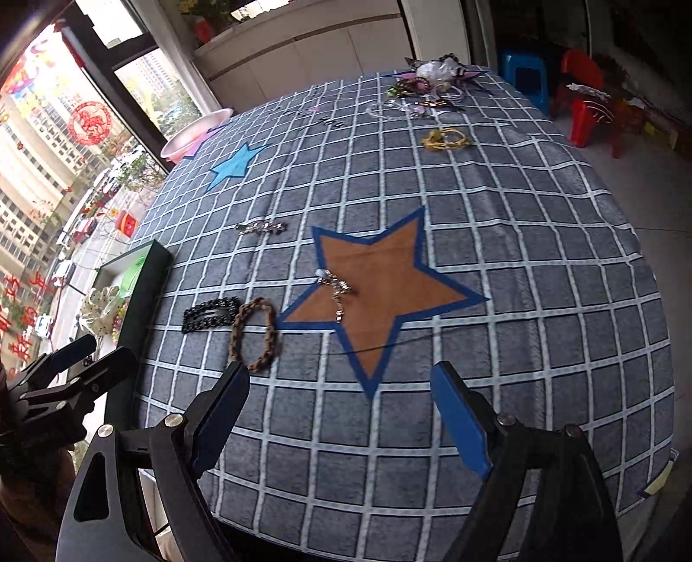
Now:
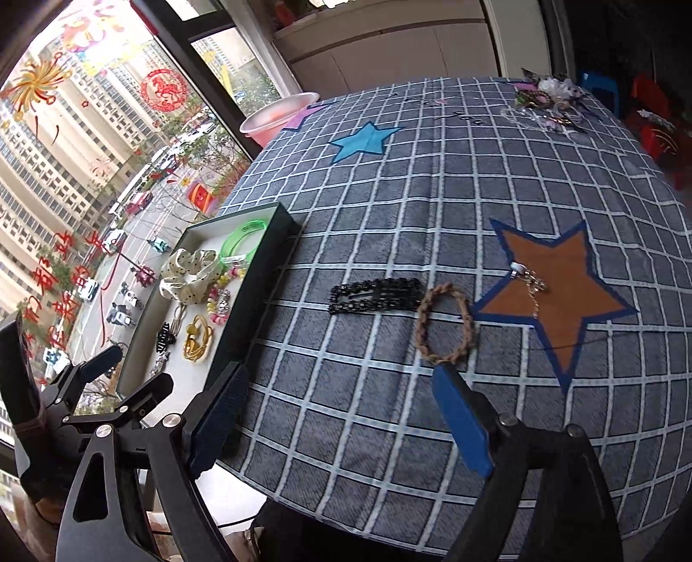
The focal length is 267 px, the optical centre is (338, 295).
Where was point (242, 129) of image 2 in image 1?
[163, 153]
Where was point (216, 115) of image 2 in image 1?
[141, 141]
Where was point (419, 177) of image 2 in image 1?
[262, 196]
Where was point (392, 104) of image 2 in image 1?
[271, 119]
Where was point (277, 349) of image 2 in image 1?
[153, 366]
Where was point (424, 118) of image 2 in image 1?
[291, 130]
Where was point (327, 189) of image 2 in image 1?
[196, 219]
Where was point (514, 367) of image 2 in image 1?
[312, 372]
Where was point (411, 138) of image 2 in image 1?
[271, 156]
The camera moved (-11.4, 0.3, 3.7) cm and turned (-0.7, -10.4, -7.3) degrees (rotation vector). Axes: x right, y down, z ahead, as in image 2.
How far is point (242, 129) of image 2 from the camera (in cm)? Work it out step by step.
Match in image 1: (163, 153)
Lens distortion: too large to triangulate
Depth ≈ 101.2 cm
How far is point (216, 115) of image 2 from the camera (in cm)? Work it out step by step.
Match in image 1: (141, 141)
Lens distortion: too large to triangulate
Depth ≈ 102.1 cm
